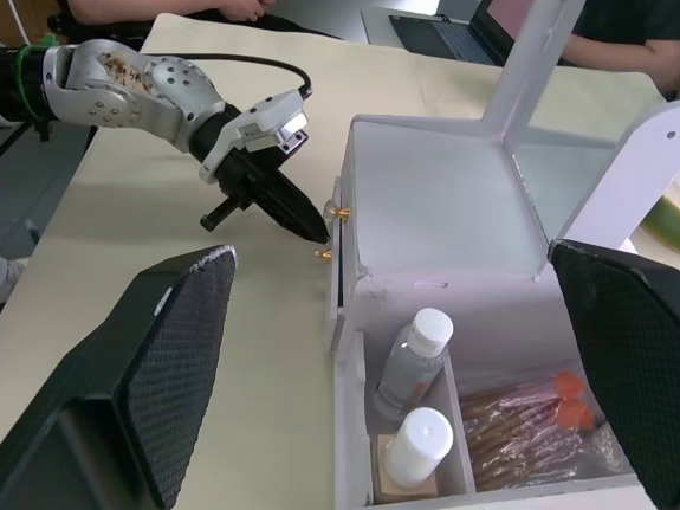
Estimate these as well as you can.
**Question:** i need the depth for the white cap at (422,441)
(Unit: meters)
**Answer:** approx. 0.22 m

